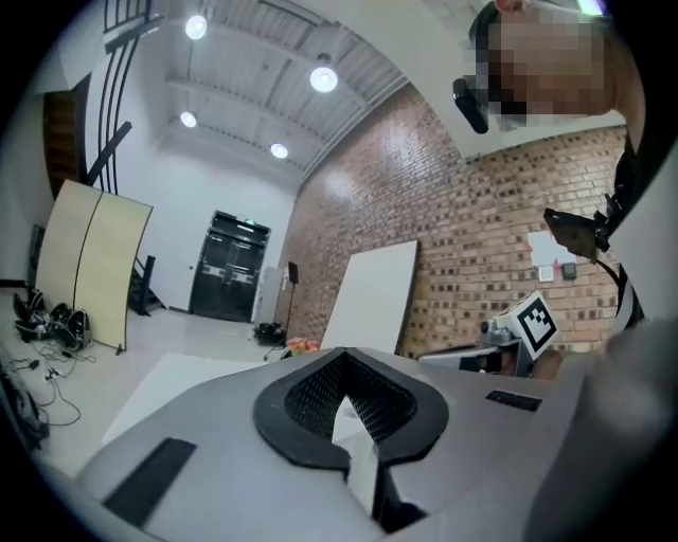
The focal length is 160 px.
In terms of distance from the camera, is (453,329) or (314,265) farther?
(314,265)

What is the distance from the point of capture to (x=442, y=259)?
1149 millimetres

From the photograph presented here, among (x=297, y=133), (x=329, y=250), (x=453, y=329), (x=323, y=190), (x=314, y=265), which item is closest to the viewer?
(x=453, y=329)

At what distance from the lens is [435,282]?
115.0cm

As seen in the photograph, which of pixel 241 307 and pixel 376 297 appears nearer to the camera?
pixel 376 297

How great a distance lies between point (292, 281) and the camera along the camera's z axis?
290.2 cm

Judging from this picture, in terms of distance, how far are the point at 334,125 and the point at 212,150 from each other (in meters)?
4.272

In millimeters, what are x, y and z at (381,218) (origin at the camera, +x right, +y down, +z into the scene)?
(457, -600, 1811)

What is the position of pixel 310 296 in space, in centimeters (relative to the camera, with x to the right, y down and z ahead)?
(-56.1, 48.3, 276.7)

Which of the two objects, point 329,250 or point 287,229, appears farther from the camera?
point 287,229

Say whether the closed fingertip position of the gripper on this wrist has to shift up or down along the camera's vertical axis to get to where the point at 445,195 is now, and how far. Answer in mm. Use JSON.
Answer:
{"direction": "up", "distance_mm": 714}

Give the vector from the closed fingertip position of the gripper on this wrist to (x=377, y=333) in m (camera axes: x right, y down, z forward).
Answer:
(0.264, 0.453, 1.084)

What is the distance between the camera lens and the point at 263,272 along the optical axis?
514.8 cm

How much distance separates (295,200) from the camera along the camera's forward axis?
591.4 cm

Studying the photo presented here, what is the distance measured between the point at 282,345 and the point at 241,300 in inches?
97.40

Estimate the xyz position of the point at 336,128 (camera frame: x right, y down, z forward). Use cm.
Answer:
(-19.7, -424.3, 390.7)

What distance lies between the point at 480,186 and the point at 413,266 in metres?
0.864

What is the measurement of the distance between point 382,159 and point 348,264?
1641 mm

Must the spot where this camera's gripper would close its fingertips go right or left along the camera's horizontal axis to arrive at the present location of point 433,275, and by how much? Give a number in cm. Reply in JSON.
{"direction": "right", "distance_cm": 71.5}

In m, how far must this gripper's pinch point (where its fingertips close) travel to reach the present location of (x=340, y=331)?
1.530

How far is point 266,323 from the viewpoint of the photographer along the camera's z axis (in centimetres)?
347.5

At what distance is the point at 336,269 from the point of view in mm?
2325

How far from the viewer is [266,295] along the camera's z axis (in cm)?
425.5

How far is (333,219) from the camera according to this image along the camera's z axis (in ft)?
9.215

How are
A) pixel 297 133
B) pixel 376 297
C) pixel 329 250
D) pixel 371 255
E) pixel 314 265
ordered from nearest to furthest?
1. pixel 376 297
2. pixel 371 255
3. pixel 329 250
4. pixel 314 265
5. pixel 297 133

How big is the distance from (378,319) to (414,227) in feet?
2.990

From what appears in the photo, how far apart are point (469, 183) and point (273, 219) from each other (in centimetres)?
573.7
